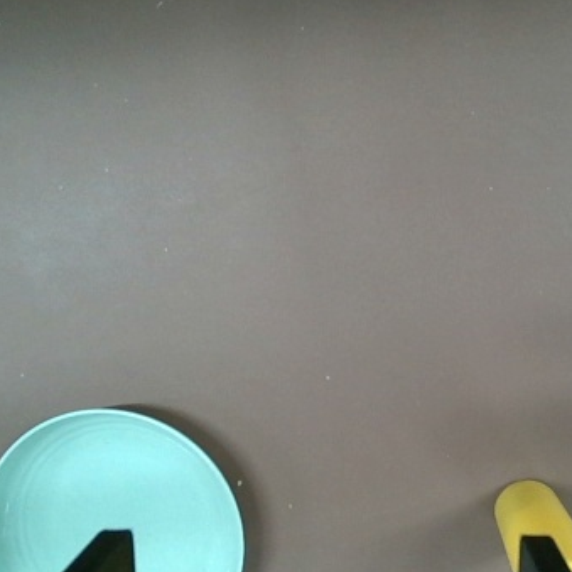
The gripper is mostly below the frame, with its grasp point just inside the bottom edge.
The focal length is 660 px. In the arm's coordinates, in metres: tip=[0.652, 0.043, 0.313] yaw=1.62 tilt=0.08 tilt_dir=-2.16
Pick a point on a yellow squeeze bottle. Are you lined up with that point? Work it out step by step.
Yellow squeeze bottle: at (530, 510)
Where the gripper would land: (384, 363)
Error right in the picture ≈ 0.097 m
Error up in the picture ≈ -0.092 m
Picture right, in the arm's axes = (cos(yaw), sin(yaw)) = (cos(1.62), sin(1.62)) = (-0.049, 0.999)
Picture up, in the arm's axes = (-sin(yaw), cos(yaw)) = (-0.999, -0.049)
Move = error right * picture right + error up * picture up = 0.097 * (-0.049, 0.999) + (-0.092) * (-0.999, -0.049) = (0.087, 0.101) m
Goal = tip + move = (0.652, 0.043) + (0.087, 0.101) = (0.739, 0.144) m
Length of the move = sqrt(0.087^2 + 0.101^2) = 0.133 m
Lined up (within 0.02 m)? 0.133 >= 0.02, so no
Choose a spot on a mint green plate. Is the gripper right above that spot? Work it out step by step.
Mint green plate: at (91, 469)
Where the gripper would land: (384, 363)
Error right in the picture ≈ -0.221 m
Error up in the picture ≈ -0.078 m
Picture right, in the arm's axes = (cos(yaw), sin(yaw)) = (cos(1.62), sin(1.62)) = (-0.049, 0.999)
Picture up, in the arm's axes = (-sin(yaw), cos(yaw)) = (-0.999, -0.049)
Move = error right * picture right + error up * picture up = -0.221 * (-0.049, 0.999) + (-0.078) * (-0.999, -0.049) = (0.089, -0.217) m
Goal = tip + move = (0.652, 0.043) + (0.089, -0.217) = (0.741, -0.174) m
Length of the move = sqrt(0.089^2 + (-0.217)^2) = 0.235 m
Lined up (within 0.02 m)? 0.235 >= 0.02, so no
